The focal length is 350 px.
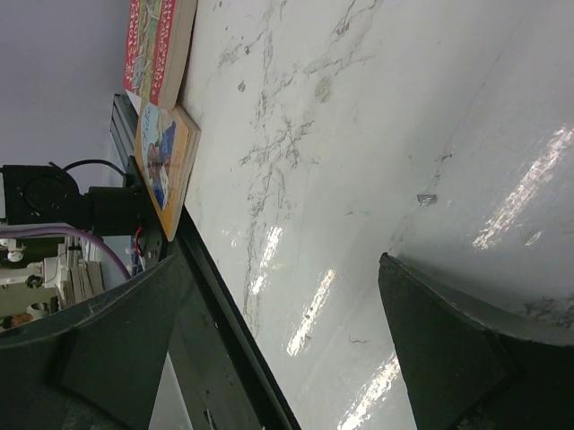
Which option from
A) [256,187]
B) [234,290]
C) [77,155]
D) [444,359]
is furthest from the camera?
[77,155]

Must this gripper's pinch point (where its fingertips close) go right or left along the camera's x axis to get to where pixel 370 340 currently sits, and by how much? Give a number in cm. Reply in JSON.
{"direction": "right", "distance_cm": 4.1}

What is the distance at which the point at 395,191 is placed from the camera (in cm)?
14.8

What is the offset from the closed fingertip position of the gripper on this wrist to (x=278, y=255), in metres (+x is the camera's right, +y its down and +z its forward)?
(-0.002, 0.004, 0.071)

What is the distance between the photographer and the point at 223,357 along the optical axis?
279 millimetres

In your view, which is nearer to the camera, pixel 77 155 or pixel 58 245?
pixel 77 155

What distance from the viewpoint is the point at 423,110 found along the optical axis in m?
0.137

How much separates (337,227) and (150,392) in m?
0.108

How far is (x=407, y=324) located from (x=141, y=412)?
0.089 metres

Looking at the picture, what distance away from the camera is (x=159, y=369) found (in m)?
0.122

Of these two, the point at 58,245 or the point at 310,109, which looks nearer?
the point at 310,109

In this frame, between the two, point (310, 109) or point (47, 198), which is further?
point (47, 198)

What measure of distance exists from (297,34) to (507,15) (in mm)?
118

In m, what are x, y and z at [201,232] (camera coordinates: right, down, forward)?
(-0.076, 0.015, 0.320)

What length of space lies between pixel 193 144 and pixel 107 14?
41.9cm

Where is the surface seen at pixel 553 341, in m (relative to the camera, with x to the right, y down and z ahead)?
(0.047, 0.022, 0.061)

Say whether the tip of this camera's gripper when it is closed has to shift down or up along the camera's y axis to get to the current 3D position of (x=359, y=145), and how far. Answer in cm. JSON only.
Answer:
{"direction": "up", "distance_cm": 5.4}

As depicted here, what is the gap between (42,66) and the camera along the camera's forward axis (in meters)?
0.573

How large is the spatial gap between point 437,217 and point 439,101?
44mm

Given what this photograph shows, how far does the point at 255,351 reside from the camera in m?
0.251

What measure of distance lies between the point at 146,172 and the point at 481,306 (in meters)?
0.430

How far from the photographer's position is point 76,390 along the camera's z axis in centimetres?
7.4

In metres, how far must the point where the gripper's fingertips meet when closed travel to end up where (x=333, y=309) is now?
0.049

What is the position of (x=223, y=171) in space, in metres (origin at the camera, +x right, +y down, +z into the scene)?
(-0.050, -0.036, 0.283)

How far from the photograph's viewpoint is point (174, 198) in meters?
0.355

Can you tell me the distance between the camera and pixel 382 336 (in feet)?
0.508

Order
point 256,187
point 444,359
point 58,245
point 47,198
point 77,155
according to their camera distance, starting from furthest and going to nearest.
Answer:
point 58,245 > point 77,155 > point 47,198 > point 256,187 > point 444,359
